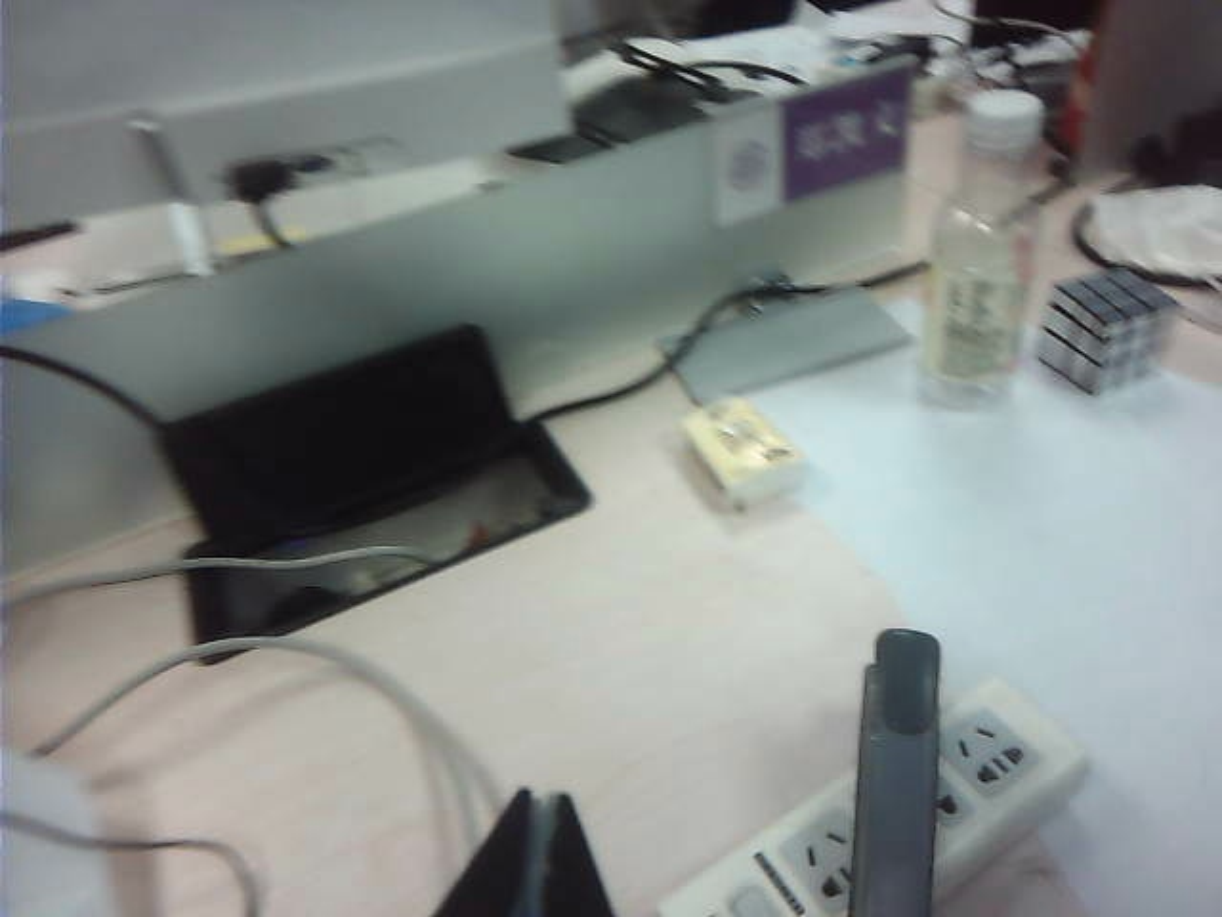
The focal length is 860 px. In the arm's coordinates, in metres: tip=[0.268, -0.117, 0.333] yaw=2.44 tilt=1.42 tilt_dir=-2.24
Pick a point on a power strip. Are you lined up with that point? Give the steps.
Power strip: pixel (1001, 749)
Going straight down, the gripper lands: below the picture
Offset right in the picture ≈ 0.130 m
Offset up in the picture ≈ 0.179 m
Picture right, in the arm's axes = (cos(yaw), sin(yaw)) = (cos(2.44), sin(2.44)) = (-0.764, 0.645)
Picture up, in the arm's axes = (-sin(yaw), cos(yaw)) = (-0.645, -0.764)
Move = offset right · picture right + offset up · picture up = 0.130 · (-0.764, 0.645) + 0.179 · (-0.645, -0.764) = (-0.215, -0.053) m
New position = tip + move = (0.268, -0.117) + (-0.215, -0.053) = (0.053, -0.170) m
Distance to move = √((-0.215)² + (-0.053)²) = 0.221 m
Lined up (within 0.02 m)? 0.221 ≥ 0.02, so no
